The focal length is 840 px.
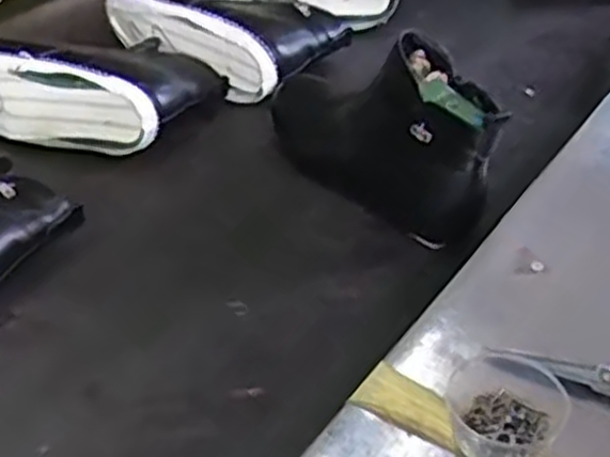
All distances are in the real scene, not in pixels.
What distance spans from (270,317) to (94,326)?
0.13 m

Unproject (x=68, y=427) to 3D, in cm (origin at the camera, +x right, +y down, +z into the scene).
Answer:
(-14.8, 12.6, 53.8)

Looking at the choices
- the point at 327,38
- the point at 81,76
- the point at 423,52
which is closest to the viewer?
the point at 423,52

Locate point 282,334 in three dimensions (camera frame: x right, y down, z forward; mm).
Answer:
(-16, 76, 601)

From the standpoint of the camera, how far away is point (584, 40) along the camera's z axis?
2.904 feet

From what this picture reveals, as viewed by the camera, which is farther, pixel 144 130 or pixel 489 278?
pixel 144 130

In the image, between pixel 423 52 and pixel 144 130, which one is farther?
pixel 144 130

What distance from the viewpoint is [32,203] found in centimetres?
63.7

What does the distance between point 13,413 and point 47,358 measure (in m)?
0.05

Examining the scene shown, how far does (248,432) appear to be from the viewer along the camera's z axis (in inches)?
21.19

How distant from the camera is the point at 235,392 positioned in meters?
0.56

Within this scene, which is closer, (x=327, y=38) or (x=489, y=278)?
(x=489, y=278)

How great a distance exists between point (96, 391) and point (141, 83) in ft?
0.96

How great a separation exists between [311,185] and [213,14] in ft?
0.68

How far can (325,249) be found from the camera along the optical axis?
0.68m

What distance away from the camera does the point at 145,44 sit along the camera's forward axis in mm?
840

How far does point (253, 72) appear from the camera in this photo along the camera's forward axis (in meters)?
0.80

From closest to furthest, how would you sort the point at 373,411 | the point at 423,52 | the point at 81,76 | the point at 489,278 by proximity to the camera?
the point at 373,411 → the point at 489,278 → the point at 423,52 → the point at 81,76

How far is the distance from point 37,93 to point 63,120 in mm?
32

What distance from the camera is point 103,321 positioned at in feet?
2.04

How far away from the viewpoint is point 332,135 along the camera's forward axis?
682 millimetres

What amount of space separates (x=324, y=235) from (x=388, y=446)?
24.8 cm

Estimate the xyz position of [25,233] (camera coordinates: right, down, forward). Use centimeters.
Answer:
(-20.4, 0.3, 62.4)
